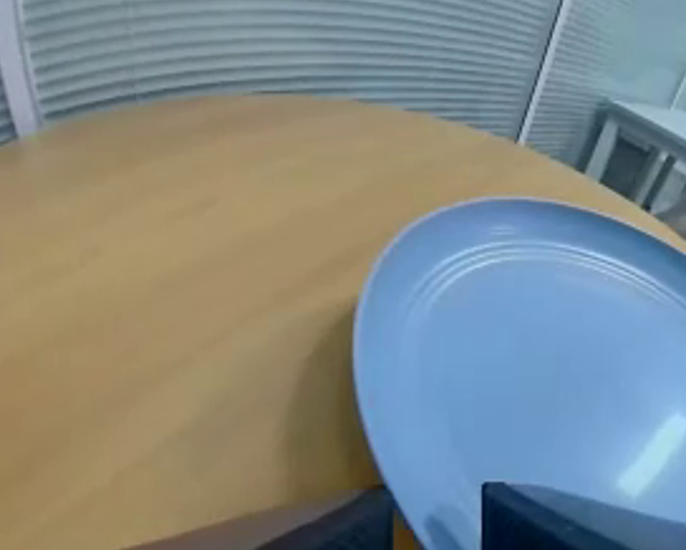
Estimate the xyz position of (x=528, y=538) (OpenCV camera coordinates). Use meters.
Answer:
(0.037, 0.057, 0.063)

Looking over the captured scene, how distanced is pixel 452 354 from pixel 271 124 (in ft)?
1.498

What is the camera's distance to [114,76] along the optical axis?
0.557 m

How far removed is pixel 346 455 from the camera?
6.89 inches

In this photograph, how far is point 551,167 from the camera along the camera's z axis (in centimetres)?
48.6

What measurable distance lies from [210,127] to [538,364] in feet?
1.628

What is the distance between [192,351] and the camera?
0.729ft

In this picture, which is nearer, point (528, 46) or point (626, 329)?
point (626, 329)

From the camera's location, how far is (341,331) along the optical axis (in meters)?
0.237

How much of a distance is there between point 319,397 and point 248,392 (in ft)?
0.125

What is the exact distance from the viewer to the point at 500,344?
0.480ft

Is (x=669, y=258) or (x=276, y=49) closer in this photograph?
(x=669, y=258)

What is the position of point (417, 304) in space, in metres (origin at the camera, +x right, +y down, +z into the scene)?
(0.030, 0.012, 0.151)

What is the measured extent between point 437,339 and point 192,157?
38.1cm

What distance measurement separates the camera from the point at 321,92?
73.2 cm

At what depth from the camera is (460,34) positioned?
0.764 metres

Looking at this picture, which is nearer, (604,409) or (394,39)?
(604,409)

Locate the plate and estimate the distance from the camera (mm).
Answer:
[611,369], 141 mm
